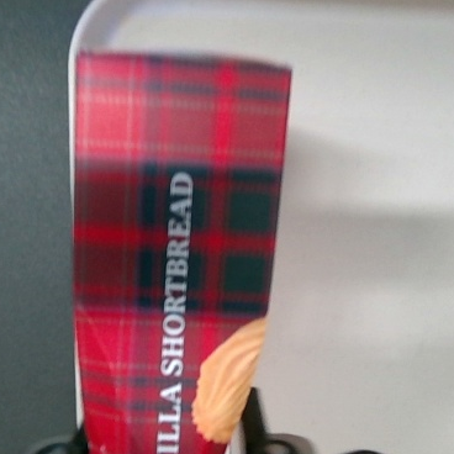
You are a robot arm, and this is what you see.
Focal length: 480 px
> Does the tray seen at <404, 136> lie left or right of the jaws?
Right, that's it.
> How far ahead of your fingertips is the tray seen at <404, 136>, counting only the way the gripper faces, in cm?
Something like 5.0 cm.
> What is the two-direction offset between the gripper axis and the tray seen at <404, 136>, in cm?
It's 9.3 cm to the right and 9.4 cm up.
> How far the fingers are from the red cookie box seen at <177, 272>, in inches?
My estimate: 3.3 in.
